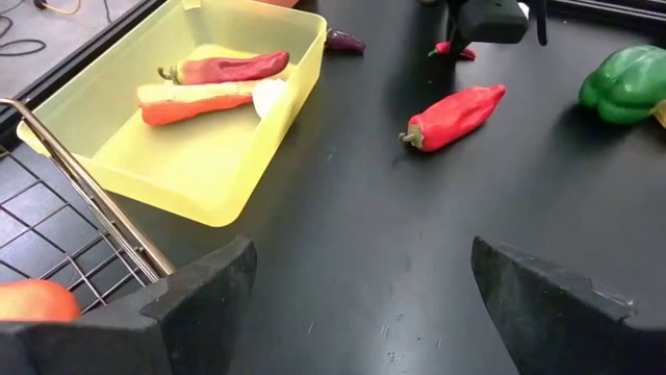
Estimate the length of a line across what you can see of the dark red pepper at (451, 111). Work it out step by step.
True size ≈ 4.3 cm
Edge pixels: (444, 98), (464, 134)
Size in the image = sqrt((464 - 444)^2 + (134 - 98)^2) = 41 px
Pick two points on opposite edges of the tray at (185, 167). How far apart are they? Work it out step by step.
True size ≈ 19.1 cm
Edge pixels: (113, 45), (280, 141)
Size in the image = sqrt((280 - 113)^2 + (141 - 45)^2) = 193 px
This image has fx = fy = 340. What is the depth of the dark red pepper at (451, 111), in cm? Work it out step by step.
Depth = focal length * true size / size in the image = 340 * 4.3 / 41 = 35.7 cm
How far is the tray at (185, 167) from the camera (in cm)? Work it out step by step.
Depth = focal length * true size / size in the image = 340 * 19.1 / 193 = 33.6 cm
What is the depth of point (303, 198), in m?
0.32
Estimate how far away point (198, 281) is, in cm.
7.3
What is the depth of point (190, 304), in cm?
6.7
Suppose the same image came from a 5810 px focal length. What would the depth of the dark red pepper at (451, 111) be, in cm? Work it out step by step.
Depth = focal length * true size / size in the image = 5810 * 4.3 / 41 = 609.3 cm
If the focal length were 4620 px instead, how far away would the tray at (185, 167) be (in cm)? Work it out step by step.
Depth = focal length * true size / size in the image = 4620 * 19.1 / 193 = 457.2 cm
